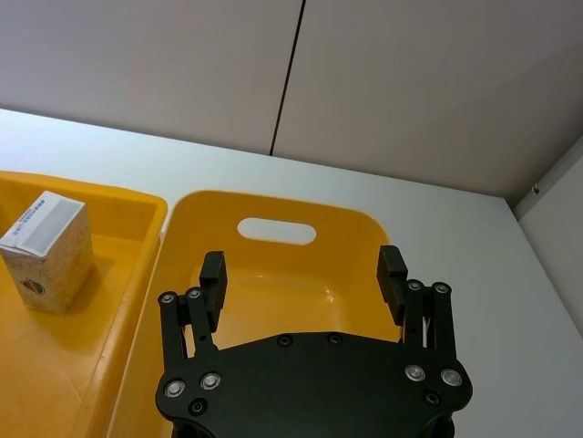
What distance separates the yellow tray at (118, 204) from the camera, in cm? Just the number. 35.9
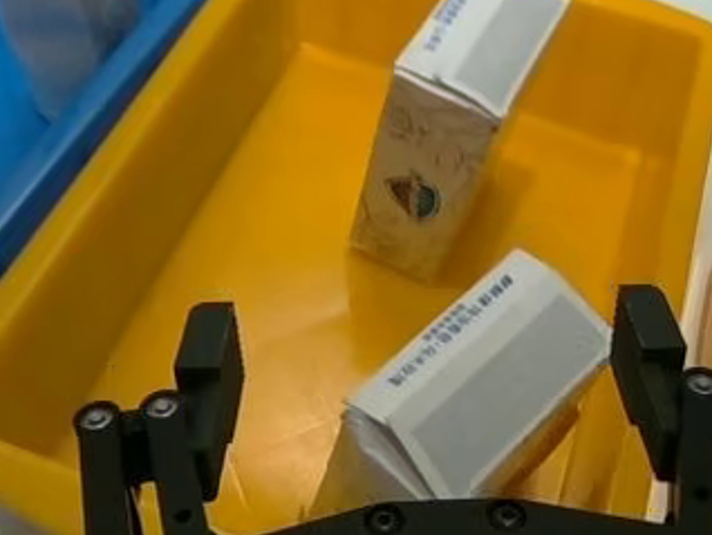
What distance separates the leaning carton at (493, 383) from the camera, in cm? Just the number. 19.1
